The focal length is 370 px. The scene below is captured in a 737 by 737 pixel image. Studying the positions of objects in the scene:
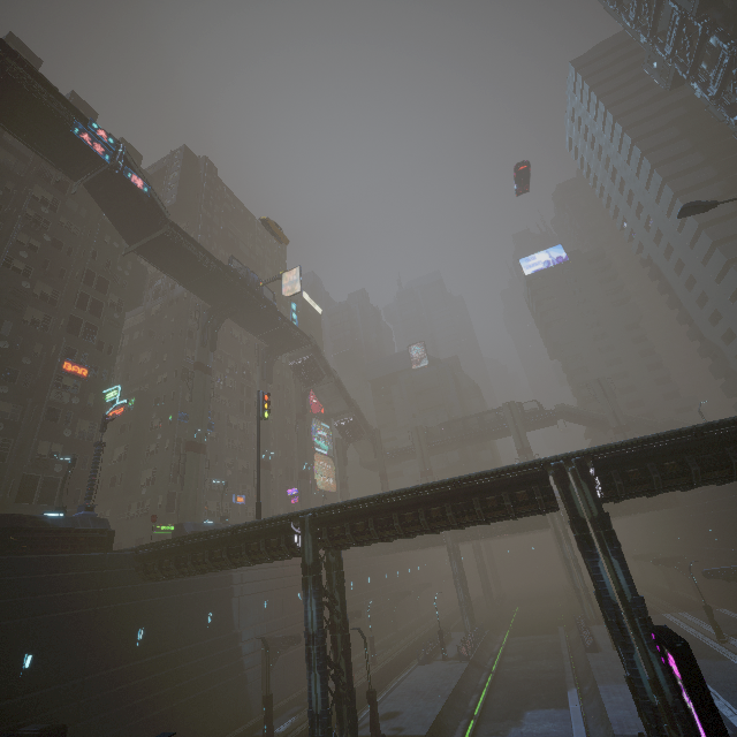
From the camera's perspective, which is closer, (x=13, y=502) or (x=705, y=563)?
(x=13, y=502)

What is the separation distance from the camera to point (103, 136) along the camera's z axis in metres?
29.0

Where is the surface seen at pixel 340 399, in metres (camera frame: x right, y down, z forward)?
(-4.64, 5.02, 60.66)

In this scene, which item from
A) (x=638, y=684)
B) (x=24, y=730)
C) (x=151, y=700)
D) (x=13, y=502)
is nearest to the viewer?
(x=638, y=684)

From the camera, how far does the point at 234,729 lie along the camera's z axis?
87.9 ft

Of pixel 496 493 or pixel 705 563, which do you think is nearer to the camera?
pixel 496 493

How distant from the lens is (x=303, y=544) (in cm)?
2006

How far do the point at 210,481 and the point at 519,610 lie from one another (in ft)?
180

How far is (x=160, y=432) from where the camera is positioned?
137ft

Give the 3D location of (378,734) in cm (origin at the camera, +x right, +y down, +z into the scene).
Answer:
(56, 2104, 2120)

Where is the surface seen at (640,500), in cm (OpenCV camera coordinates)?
(3125, 1513, 4228)

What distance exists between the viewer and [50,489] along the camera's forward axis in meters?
29.2

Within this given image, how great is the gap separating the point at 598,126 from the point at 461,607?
77.7m

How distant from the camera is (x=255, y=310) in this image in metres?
45.0

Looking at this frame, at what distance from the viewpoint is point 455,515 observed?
1741cm

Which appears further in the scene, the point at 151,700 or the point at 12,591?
the point at 151,700

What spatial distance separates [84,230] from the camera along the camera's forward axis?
40.0 meters

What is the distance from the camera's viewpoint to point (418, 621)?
60188 millimetres

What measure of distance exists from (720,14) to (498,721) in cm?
5925

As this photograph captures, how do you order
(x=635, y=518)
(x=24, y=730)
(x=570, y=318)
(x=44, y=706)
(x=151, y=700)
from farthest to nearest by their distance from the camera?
(x=570, y=318) > (x=635, y=518) > (x=151, y=700) > (x=44, y=706) > (x=24, y=730)

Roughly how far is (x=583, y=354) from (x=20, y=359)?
280ft

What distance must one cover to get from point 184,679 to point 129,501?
21373 millimetres

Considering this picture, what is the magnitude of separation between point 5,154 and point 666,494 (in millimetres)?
76752
